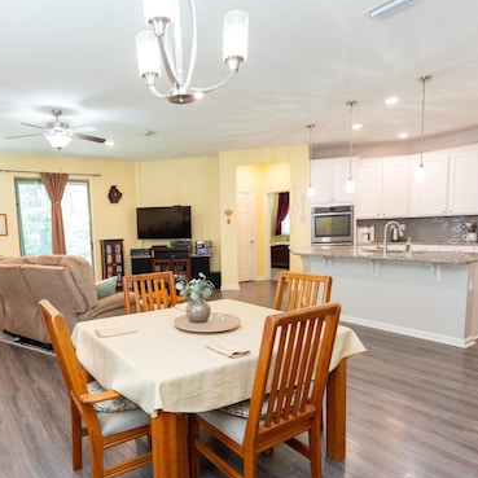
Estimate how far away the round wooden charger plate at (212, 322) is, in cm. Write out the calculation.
Edges: (174, 323), (240, 323)
Real span ≈ 36.9 cm
Apparent span = 240 - 174 = 66 px
Focal length ≈ 360 px
Depth = focal length × real span / apparent span = 360 × 36.9 / 66 = 201.3 cm
